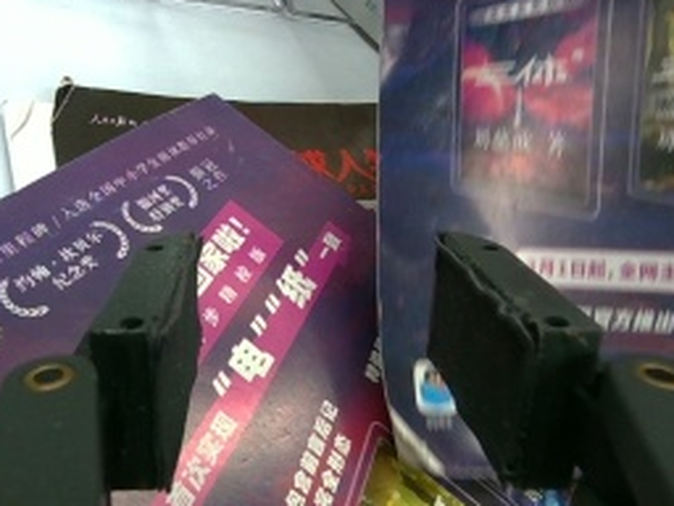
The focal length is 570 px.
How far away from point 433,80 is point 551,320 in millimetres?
129

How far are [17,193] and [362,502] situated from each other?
4.92 inches

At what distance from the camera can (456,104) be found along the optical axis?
0.587 ft

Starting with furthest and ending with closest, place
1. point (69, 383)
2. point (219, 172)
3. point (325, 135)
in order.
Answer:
point (325, 135), point (219, 172), point (69, 383)

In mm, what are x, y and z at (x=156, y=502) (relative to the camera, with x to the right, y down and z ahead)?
(-40, 56, 125)

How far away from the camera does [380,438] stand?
0.532 feet

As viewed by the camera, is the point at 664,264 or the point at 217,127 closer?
the point at 664,264

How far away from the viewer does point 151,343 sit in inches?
2.89

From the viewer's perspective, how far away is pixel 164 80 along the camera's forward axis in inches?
9.14

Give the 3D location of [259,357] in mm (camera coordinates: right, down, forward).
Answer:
(-22, 29, 160)

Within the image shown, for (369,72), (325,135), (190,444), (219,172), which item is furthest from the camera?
(369,72)

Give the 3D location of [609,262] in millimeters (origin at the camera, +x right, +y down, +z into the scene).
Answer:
(72, 2, 161)

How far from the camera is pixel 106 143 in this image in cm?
17.8

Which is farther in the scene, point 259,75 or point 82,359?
point 259,75

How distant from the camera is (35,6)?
0.226 metres

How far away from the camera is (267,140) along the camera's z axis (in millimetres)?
220

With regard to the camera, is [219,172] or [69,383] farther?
[219,172]

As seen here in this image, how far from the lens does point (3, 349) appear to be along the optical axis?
12.6 cm

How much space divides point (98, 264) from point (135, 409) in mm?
87

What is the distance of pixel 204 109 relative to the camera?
0.213 meters

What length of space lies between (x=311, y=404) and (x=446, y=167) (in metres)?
0.083

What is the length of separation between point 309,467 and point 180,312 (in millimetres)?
79

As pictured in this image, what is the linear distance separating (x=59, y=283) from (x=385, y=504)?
0.336ft
